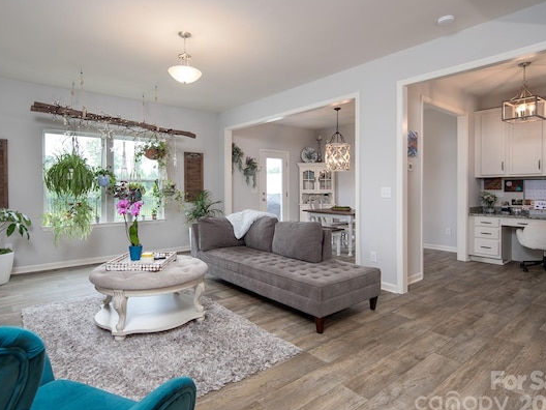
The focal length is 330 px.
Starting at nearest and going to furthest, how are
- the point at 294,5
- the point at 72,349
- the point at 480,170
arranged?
the point at 72,349 → the point at 294,5 → the point at 480,170

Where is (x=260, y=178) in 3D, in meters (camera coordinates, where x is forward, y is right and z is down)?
(7.35, -0.29, -0.58)

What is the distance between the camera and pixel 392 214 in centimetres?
384

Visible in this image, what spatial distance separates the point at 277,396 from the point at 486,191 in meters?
5.48

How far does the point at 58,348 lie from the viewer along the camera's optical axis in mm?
2392

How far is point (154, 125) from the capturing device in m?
5.27

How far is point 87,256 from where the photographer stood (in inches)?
202

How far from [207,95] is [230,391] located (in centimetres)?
458

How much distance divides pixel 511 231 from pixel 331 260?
12.3 ft

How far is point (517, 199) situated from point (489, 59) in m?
3.31

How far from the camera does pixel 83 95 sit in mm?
5058

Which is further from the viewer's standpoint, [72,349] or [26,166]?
[26,166]

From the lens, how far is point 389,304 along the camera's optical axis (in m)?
3.41

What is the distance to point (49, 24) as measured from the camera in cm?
301

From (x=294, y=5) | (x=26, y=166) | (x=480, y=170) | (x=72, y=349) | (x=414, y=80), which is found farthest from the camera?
(x=480, y=170)

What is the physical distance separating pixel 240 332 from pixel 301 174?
5.84m

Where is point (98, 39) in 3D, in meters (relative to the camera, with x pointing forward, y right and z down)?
(3.33, -1.75, -1.66)

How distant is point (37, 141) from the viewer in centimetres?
471

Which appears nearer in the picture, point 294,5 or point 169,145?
point 294,5

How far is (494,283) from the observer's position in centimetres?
418

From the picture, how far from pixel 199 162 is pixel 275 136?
2.13 m

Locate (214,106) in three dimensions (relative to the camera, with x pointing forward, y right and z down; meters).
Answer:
(6.08, -1.07, -1.80)

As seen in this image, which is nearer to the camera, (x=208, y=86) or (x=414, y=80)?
(x=414, y=80)
